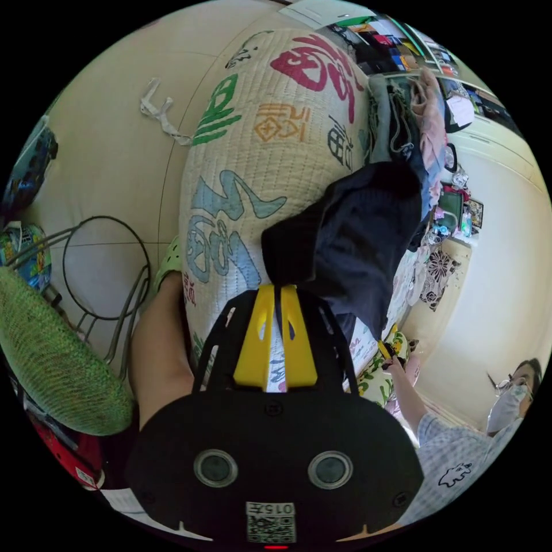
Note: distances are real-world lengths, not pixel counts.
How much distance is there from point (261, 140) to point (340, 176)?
0.381 feet

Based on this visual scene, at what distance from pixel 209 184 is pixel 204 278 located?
0.418 feet

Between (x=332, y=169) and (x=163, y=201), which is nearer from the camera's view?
(x=332, y=169)

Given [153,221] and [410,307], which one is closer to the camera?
[153,221]

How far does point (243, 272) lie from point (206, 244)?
0.066 meters

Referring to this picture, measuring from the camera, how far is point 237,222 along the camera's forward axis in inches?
6.94

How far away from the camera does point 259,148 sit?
148 millimetres

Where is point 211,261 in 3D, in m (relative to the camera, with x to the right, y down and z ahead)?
(-0.086, -0.025, 0.198)

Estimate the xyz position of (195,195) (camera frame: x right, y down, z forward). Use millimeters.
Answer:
(-112, -117, 188)

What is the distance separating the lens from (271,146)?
0.476 feet

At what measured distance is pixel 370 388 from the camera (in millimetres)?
924

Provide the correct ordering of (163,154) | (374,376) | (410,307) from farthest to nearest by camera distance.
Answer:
(410,307), (374,376), (163,154)

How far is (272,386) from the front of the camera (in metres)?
0.267

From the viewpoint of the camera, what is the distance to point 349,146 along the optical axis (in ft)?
0.619

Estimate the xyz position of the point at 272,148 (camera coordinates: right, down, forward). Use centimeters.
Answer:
(-0.6, -15.0, 14.6)

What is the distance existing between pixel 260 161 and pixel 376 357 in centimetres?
151.4

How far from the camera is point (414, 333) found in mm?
1470

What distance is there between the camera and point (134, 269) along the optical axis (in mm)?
432

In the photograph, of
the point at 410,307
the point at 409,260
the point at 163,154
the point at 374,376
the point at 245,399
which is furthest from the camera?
the point at 410,307

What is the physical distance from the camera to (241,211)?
6.81 inches

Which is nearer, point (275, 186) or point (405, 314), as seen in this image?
point (275, 186)

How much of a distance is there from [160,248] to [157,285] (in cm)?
12.9

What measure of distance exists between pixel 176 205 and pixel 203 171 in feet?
1.291
